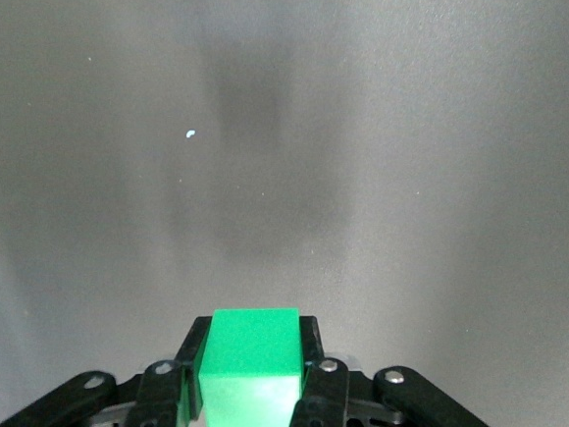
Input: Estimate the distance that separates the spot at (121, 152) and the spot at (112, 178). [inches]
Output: 0.8 inches
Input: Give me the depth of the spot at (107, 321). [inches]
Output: 12.5 inches
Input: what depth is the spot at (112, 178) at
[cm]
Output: 26.1 centimeters
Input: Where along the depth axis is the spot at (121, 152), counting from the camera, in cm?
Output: 25.2 centimeters
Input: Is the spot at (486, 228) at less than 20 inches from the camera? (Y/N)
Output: Y
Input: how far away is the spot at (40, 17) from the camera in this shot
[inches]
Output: 8.7 inches
